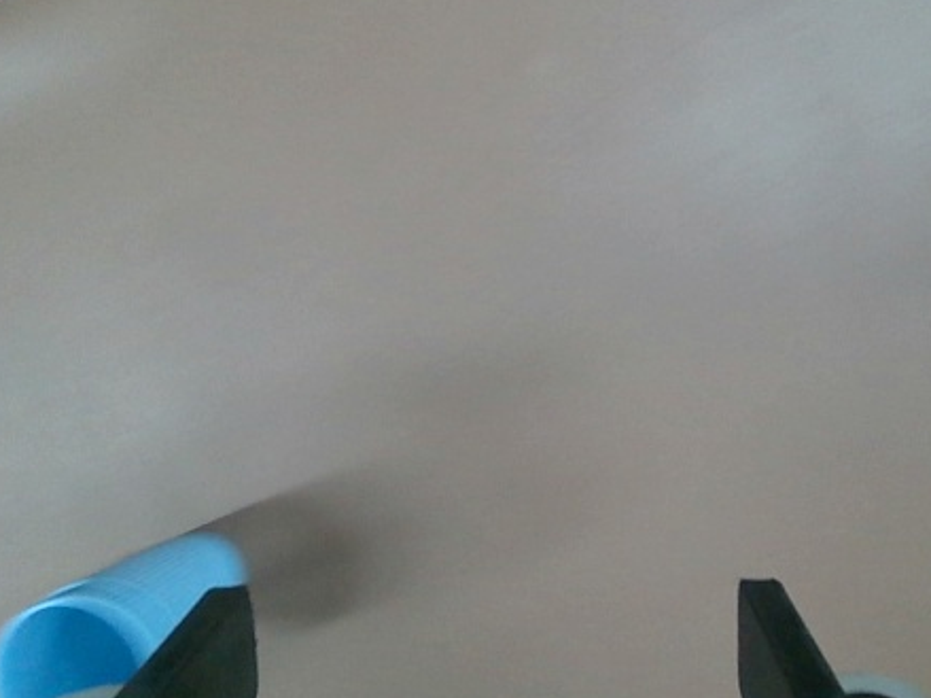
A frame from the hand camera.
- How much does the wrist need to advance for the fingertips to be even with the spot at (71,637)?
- ~23.2 centimetres
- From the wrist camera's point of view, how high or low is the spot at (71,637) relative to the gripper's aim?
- Down: 13.8 centimetres
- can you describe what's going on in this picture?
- the camera is looking at a plain, greyish surface with some soft patches of light on it. a blue, hollow, cup-like object is at the bottom left, casting a shadow, and two dark gripper fingers poke up from the bottom edge. a bit of something pale blue also shows in the bottom right corner.
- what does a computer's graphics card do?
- it handles the work of drawing images and video for the screen.
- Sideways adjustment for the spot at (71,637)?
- Left: 22.9 centimetres
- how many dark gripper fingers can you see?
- two
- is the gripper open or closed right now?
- it's open
